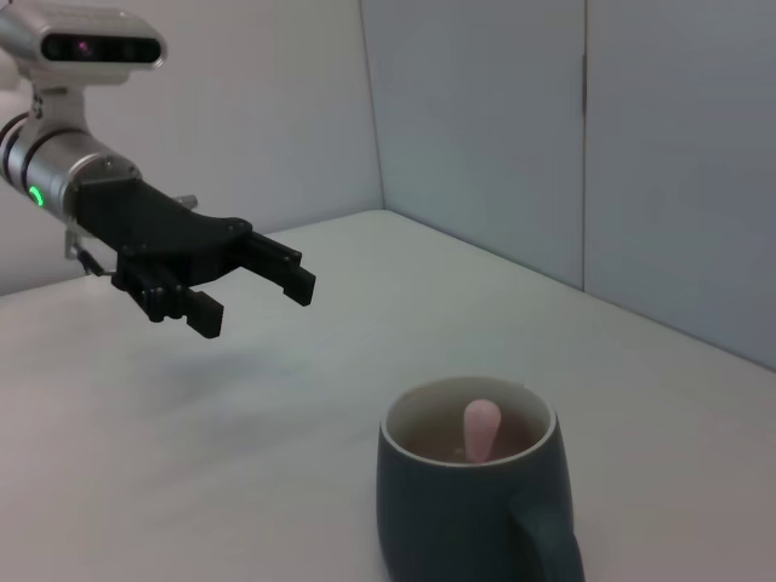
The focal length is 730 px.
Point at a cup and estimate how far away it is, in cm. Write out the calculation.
Location: (468, 509)
Edge pixels: (377, 479), (569, 479)
Size in pixels = 569 - 377 = 192 px
True size ≈ 8.6 cm
Depth = focal length × true size / size in pixels = 730 × 8.6 / 192 = 32.7 cm
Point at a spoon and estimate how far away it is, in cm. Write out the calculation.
Location: (481, 426)
Edge pixels: (464, 431), (497, 431)
Size in pixels = 497 - 464 = 33 px
True size ≈ 1.6 cm
Depth = focal length × true size / size in pixels = 730 × 1.6 / 33 = 35.4 cm
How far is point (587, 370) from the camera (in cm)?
54.1
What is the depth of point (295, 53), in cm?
88.9
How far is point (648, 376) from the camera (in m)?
0.527
